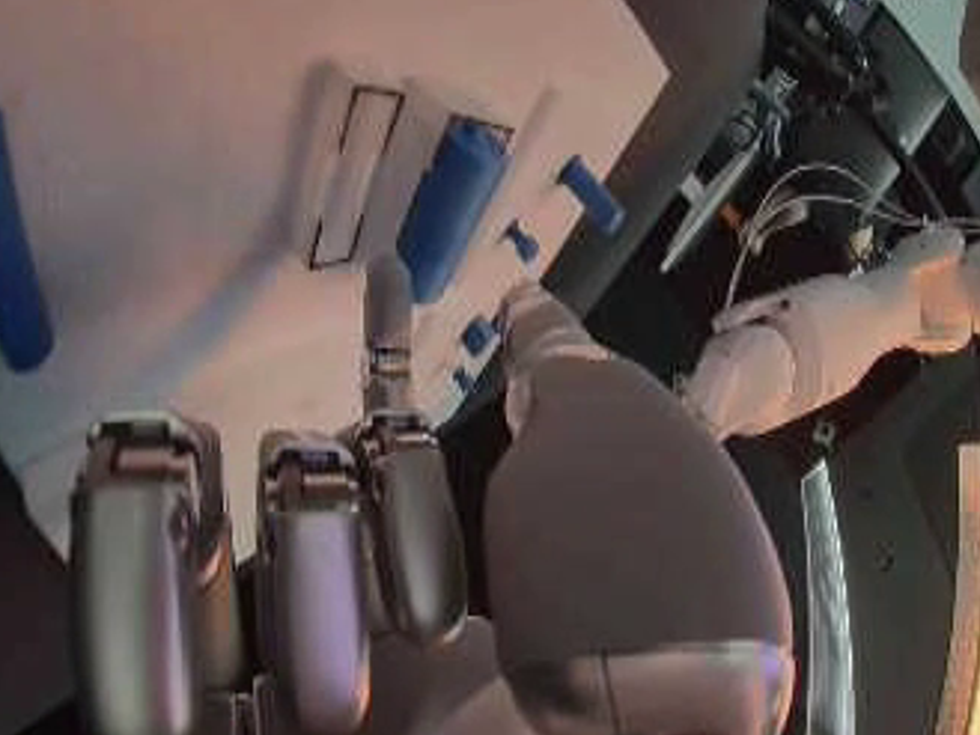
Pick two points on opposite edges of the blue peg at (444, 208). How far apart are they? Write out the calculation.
Physical size ≈ 2.5 cm
Edges: (416, 195), (477, 224)
Size in pixels = √((477 - 416)² + (224 - 195)²) = 68 px
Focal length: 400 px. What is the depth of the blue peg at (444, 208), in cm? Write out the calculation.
Distance = focal length × physical size / size in pixels = 400 × 2.5 / 68 = 14.7 cm
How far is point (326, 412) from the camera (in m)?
0.237
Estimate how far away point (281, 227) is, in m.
0.124
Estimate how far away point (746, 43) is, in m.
0.327
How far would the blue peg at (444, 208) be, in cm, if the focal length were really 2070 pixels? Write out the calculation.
Distance = focal length × physical size / size in pixels = 2070 × 2.5 / 68 = 76.1 cm
